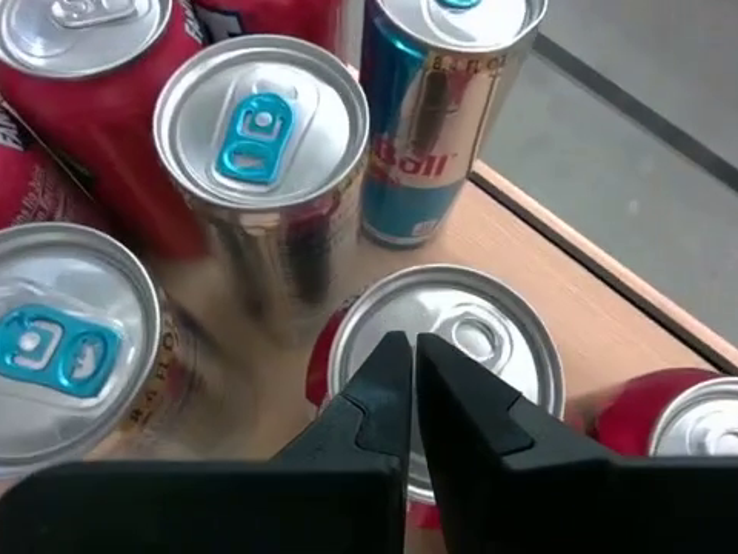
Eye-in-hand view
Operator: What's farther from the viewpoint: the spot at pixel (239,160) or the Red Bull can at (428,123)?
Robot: The farther one is the Red Bull can at (428,123).
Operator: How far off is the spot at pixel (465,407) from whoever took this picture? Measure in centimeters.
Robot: 7.1 centimeters, roughly.
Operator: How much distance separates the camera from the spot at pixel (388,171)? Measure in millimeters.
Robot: Somewhere near 193 millimeters.
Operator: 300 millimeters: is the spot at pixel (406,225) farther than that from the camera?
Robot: Nope
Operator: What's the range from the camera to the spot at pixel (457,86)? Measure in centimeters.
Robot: It's about 14.5 centimeters away.
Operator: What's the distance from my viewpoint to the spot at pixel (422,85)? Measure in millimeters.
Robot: 147 millimeters or so.
